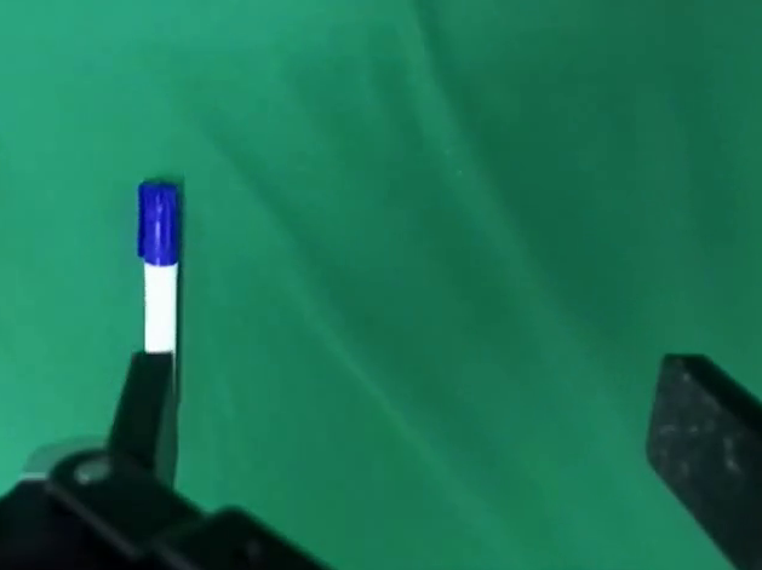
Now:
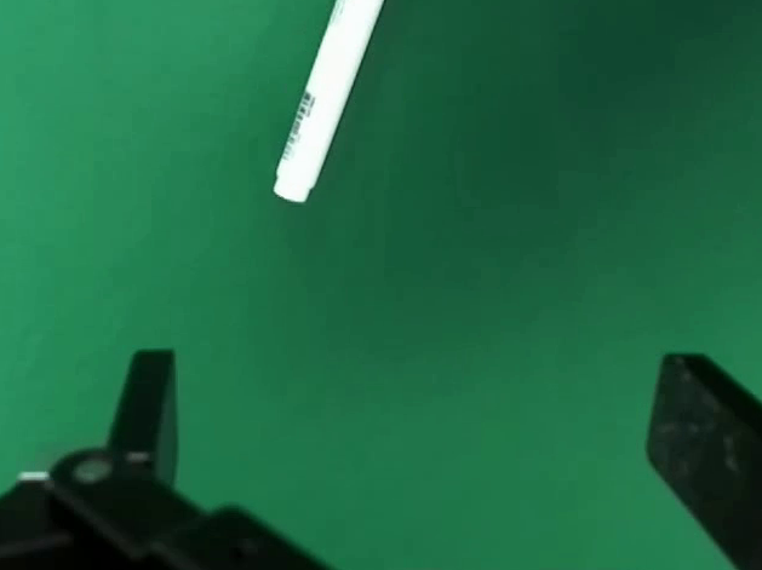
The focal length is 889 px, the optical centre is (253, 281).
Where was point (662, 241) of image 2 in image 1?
[443, 392]
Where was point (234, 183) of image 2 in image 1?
hidden
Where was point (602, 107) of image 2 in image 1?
[362, 315]
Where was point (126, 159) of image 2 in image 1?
[50, 409]
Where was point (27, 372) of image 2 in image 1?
hidden
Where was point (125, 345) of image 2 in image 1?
hidden
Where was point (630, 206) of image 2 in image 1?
[410, 374]
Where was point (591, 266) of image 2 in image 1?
[397, 417]
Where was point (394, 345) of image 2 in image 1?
[274, 491]
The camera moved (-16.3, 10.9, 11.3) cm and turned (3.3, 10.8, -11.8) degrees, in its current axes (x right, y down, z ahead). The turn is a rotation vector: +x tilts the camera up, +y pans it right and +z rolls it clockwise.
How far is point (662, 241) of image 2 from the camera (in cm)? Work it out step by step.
Match in image 1: (443, 392)
Lens distortion: small
Without the rotation = (443, 392) rotated by (-3.3, -10.8, 11.8) degrees = (243, 461)
Shift in x = 243 - 662 = -419 px
Pixels from centre = 243 - 253 = -10 px
Depth = (focal length * move right - pixels from centre * move ahead) / shift = (889 * (-16.3) - (-10) * 11.3) / (-419) = (-14490.7 - (-113)) / (-419) = -14377.7 / (-419) = 34.3 cm
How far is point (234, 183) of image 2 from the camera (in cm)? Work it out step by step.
Match in image 1: hidden, so can't triangulate
Depth ≈ 33.5 cm
